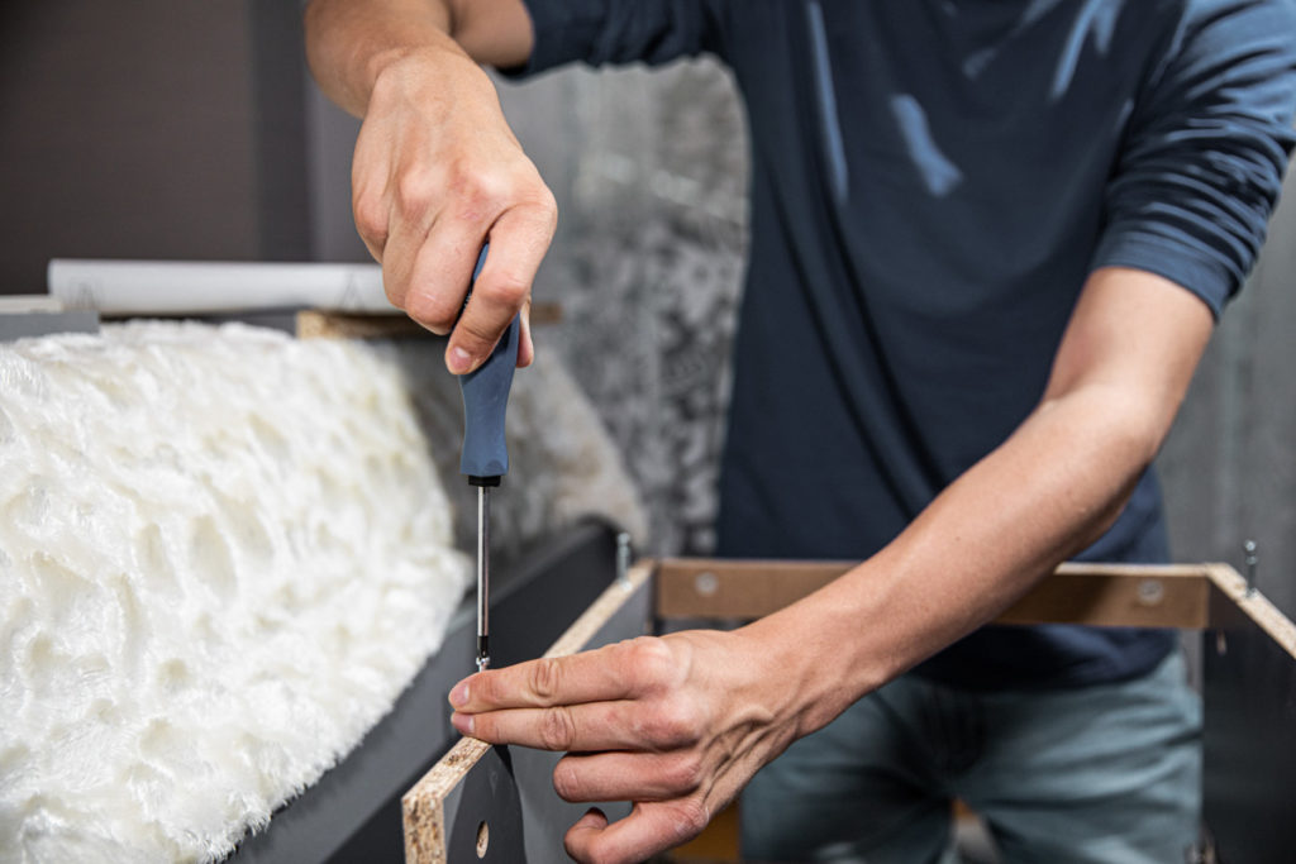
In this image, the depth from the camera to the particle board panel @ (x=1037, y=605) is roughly 93 cm.
